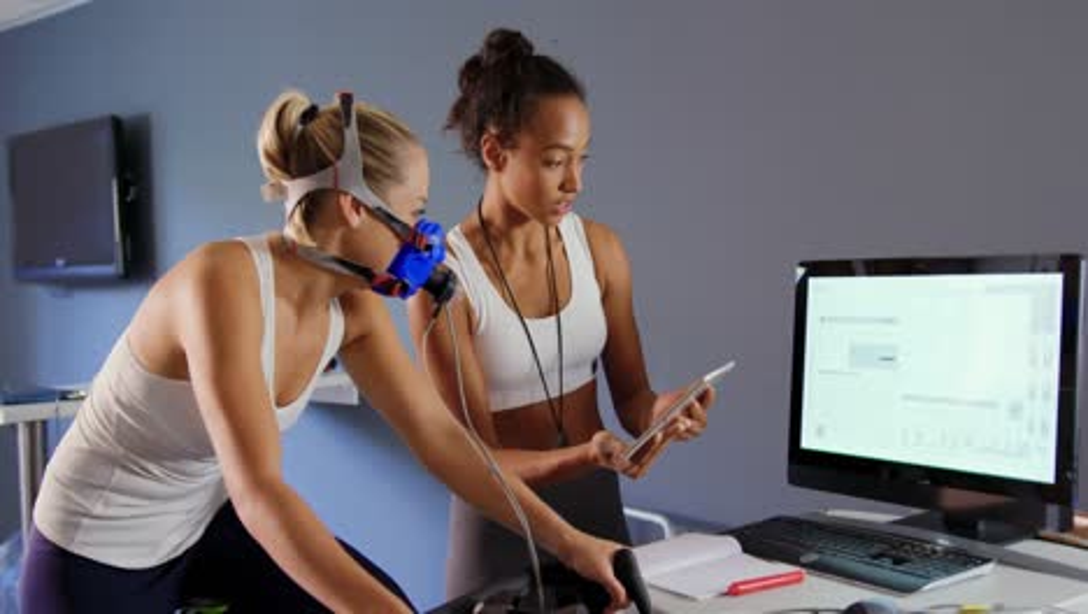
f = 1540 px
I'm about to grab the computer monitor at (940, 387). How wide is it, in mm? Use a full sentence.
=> The computer monitor at (940, 387) has a width of 480 mm.
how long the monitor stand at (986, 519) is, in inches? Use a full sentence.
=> The longest side of the monitor stand at (986, 519) is approximately 10.9 in.
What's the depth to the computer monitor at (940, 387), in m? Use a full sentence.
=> Relative to the camera, the computer monitor at (940, 387) sits at a depth of 2.455 m.
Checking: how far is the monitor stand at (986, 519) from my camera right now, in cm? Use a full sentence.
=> The camera sees the monitor stand at (986, 519) at a depth of 244.3 cm.
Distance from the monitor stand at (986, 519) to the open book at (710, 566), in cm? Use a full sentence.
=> The direct distance between the open book at (710, 566) and the monitor stand at (986, 519) works out to 44.9 cm.
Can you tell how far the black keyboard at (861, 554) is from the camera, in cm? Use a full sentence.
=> The black keyboard at (861, 554) sits 241.2 cm from the camera.
